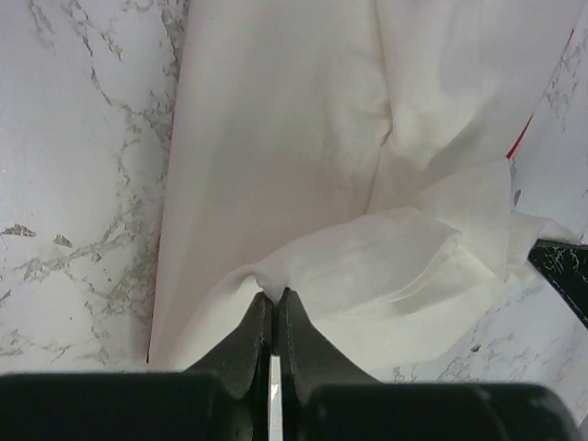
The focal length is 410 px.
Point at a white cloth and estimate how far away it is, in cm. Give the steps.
Position in the image: (349, 126)
Edge pixels: (169, 178), (510, 184)
Span in the image = √((510 − 169)² + (184 − 178)²) = 341 px
Physical span ≈ 19.1 cm
Distance = focal length × physical span ÷ span in the image = 410 × 19.1 ÷ 341 = 23.0 cm
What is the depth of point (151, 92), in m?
0.200
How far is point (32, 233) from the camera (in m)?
0.205
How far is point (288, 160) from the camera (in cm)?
23.9
